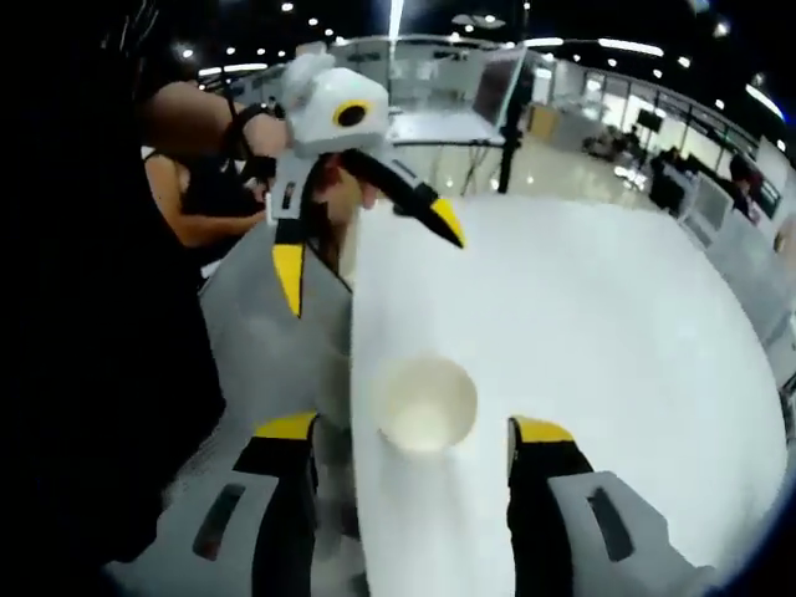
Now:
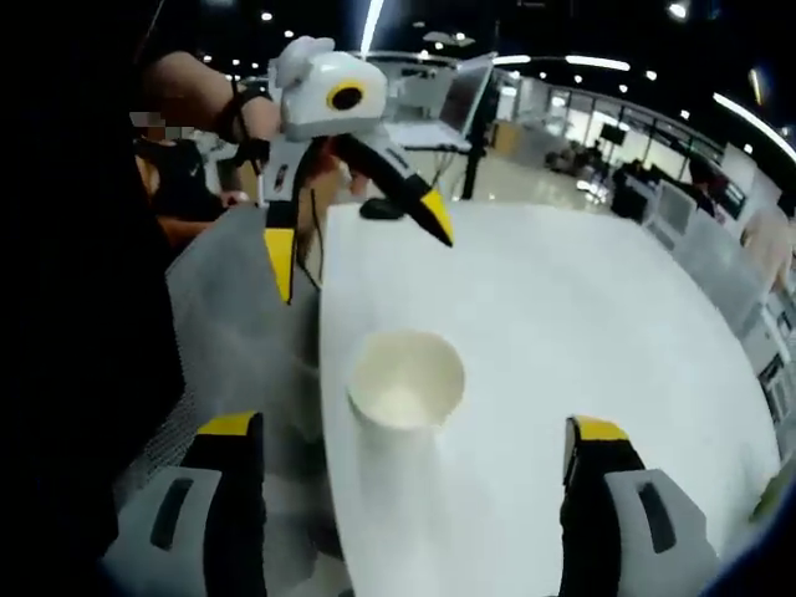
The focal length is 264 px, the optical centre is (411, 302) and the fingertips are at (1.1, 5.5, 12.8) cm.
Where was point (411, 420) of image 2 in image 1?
[428, 442]
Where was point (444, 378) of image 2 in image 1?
[457, 404]
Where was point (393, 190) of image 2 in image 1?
[402, 199]
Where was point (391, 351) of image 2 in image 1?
[409, 376]
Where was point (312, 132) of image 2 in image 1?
[319, 149]
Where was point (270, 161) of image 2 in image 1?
[277, 177]
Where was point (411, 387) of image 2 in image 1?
[426, 410]
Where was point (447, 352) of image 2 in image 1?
[459, 377]
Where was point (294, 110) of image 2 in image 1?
[299, 127]
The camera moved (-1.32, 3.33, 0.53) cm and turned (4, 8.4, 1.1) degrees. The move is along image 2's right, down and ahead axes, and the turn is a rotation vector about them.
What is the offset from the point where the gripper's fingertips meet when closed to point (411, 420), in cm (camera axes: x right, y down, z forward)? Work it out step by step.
Match in image 1: (428, 442)
Lens distortion: too large to triangulate
Estimated depth: about 13.9 cm
Right of the camera: about 0.0 cm
Down from the camera: about 6.6 cm
Offset = (right, down, depth) - fingertips = (0.0, 6.6, 13.9) - (1.1, 5.5, 12.8) = (-1.1, 1.1, 1.1) cm
Between the fingers? maybe
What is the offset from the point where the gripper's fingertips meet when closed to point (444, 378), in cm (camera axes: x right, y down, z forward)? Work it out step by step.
Match in image 1: (457, 404)
Lens distortion: too large to triangulate
Estimated depth: about 16.4 cm
Right of the camera: about 2.1 cm
Down from the camera: about 4.9 cm
Offset = (right, down, depth) - fingertips = (2.1, 4.9, 16.4) - (1.1, 5.5, 12.8) = (1.0, -0.6, 3.6) cm
Between the fingers? no
